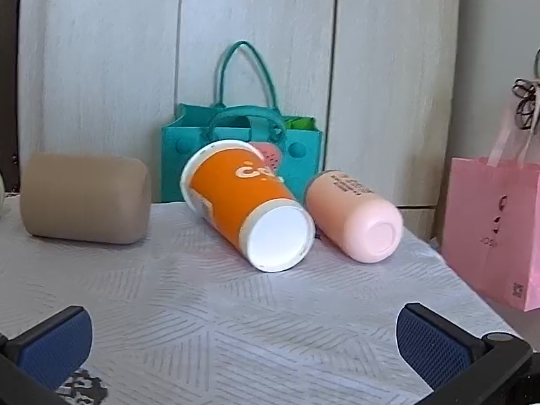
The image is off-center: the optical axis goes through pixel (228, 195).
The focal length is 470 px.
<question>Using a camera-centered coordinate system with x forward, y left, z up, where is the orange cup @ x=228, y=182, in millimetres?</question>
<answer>(403, 10, 18)</answer>
